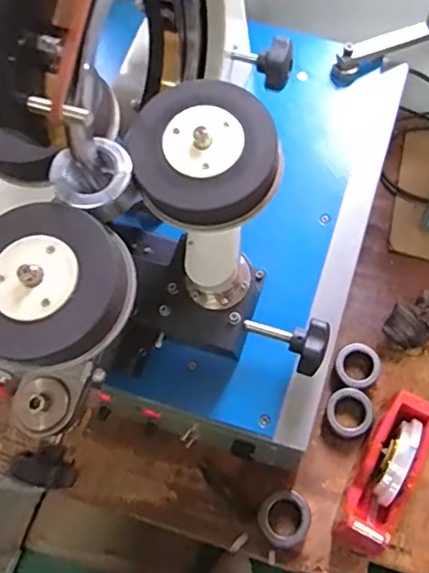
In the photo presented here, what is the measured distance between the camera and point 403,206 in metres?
0.922

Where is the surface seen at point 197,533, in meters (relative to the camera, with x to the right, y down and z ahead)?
(-0.019, 0.331, 0.758)

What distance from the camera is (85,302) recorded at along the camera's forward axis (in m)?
0.451

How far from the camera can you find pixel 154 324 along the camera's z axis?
60.3cm

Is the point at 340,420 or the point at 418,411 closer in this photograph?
the point at 418,411

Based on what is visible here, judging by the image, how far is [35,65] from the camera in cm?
42.0

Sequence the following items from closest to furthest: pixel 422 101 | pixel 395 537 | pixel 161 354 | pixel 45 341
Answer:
pixel 45 341, pixel 161 354, pixel 395 537, pixel 422 101

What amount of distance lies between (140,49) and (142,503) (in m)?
0.603

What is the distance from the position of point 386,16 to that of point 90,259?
692 millimetres

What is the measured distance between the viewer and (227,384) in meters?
0.633

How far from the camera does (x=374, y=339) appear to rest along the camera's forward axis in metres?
0.825

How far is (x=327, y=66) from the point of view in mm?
738

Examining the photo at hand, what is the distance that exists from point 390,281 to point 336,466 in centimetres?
30.4

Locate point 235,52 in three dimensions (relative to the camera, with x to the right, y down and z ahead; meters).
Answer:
(0.028, -0.294, 0.658)

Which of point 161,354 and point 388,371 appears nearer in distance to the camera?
point 161,354

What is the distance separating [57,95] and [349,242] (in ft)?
1.318

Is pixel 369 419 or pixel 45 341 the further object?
pixel 369 419

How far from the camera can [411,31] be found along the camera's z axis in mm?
708

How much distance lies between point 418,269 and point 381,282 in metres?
0.069

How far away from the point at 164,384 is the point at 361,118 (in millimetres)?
444

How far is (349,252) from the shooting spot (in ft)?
2.203

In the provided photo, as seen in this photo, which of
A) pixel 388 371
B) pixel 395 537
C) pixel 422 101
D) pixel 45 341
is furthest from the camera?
pixel 422 101

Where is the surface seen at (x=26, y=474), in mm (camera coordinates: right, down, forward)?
(-178, 180, 561)
